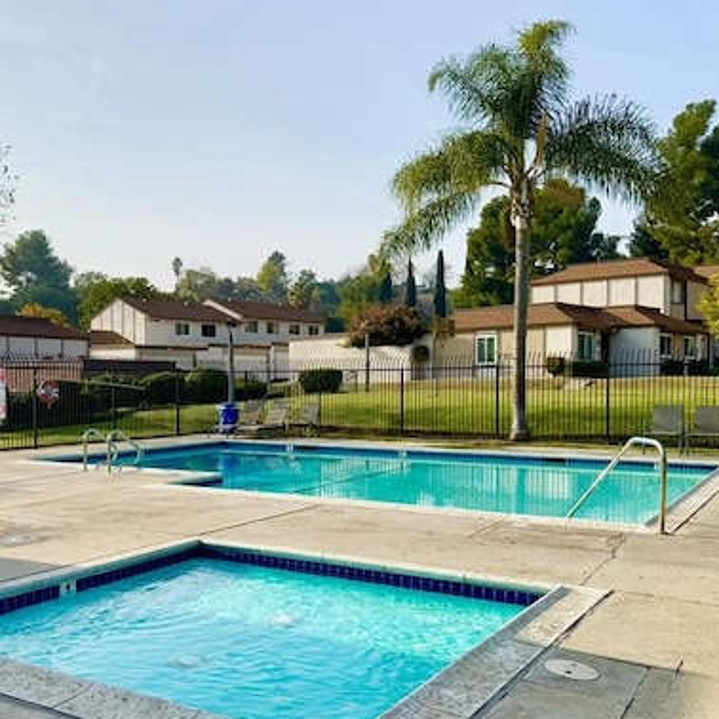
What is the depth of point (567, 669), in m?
4.059
